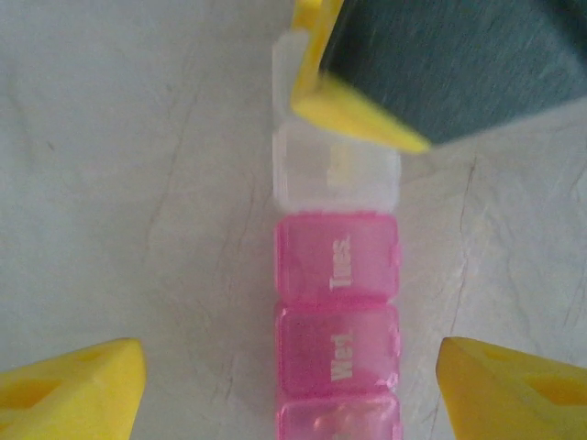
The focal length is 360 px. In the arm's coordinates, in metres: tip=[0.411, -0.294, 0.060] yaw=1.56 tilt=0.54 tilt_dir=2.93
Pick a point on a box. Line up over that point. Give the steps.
Box: pixel (337, 266)
Spot straight below the gripper: (284, 340)
Error right in the picture: about 0.017 m
Error up in the picture: about 0.023 m
Picture right, in the arm's axes = (cos(yaw), sin(yaw)) = (cos(1.56), sin(1.56)) = (0.011, 1.000)
Picture up, in the arm's axes = (-sin(yaw), cos(yaw)) = (-1.000, 0.011)
Move = error right * picture right + error up * picture up = 0.017 * (0.011, 1.000) + 0.023 * (-1.000, 0.011) = (-0.023, 0.017) m
Goal = tip + move = (0.411, -0.294) + (-0.023, 0.017) = (0.388, -0.277) m
Length of the move = sqrt((-0.023)^2 + 0.017^2) = 0.029 m
Lined up before the move (within 0.02 m)? 0.029 >= 0.02, so no
